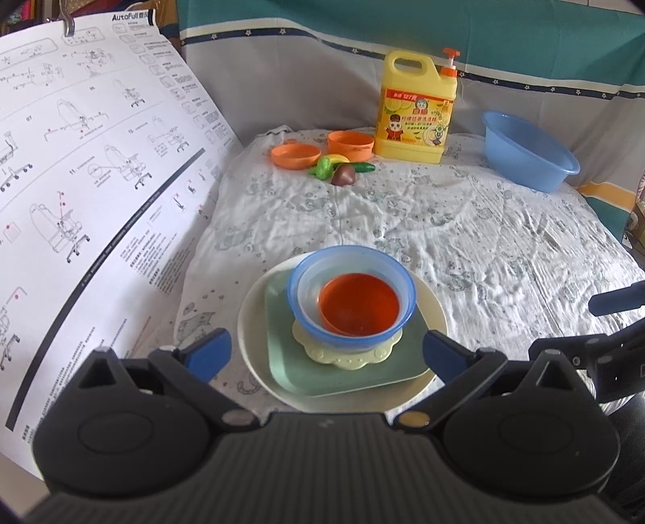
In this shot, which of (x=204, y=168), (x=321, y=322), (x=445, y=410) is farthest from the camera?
(x=204, y=168)

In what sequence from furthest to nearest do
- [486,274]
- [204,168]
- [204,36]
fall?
[204,36] → [204,168] → [486,274]

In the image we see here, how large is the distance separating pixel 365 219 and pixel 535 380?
0.351 m

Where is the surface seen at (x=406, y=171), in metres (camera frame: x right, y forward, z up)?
(0.153, 0.533, 0.163)

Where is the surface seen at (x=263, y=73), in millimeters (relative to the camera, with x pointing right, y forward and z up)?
(-148, 613, 446)

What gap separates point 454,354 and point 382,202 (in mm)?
363

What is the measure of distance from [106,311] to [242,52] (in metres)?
0.647

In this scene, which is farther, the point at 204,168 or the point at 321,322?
the point at 204,168

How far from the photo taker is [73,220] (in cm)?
24.7

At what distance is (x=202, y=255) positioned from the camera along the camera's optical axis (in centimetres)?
34.5

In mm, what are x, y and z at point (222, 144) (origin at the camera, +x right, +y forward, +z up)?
(-230, 612, 255)

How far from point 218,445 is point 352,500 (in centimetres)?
2.9

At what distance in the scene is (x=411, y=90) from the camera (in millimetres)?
482

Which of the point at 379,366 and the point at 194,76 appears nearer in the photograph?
the point at 379,366

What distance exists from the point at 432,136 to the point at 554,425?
59.3 cm

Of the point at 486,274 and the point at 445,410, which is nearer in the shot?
the point at 445,410

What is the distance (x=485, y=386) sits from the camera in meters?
0.073

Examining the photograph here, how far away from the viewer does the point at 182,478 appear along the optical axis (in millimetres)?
40

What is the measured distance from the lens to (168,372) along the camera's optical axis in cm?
7.6

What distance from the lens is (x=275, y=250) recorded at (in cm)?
35.8

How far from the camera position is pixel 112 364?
0.073 m

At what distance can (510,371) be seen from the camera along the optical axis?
80mm

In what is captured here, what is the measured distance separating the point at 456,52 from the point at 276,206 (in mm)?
451
